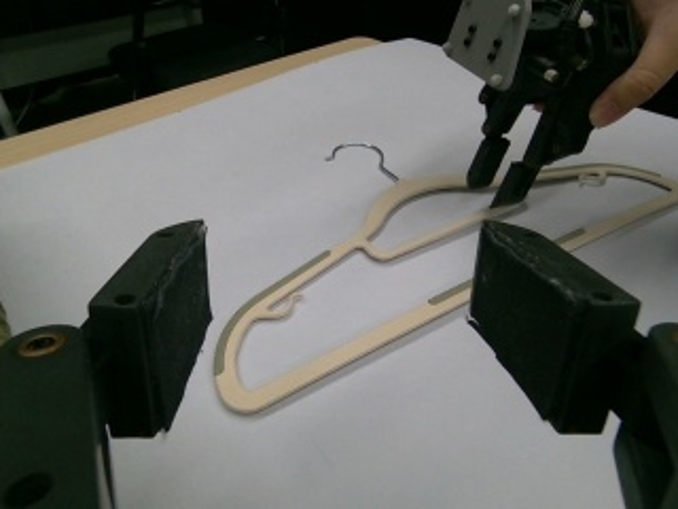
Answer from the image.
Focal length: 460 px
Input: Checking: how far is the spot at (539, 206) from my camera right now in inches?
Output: 15 inches
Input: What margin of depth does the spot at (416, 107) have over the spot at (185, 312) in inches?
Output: 17 inches
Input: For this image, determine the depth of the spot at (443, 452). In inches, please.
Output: 9 inches
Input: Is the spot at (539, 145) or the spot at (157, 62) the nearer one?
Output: the spot at (539, 145)
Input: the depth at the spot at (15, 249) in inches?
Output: 13 inches
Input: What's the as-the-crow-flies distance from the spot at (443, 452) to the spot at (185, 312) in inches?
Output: 7 inches
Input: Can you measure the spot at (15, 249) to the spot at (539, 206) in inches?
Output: 16 inches
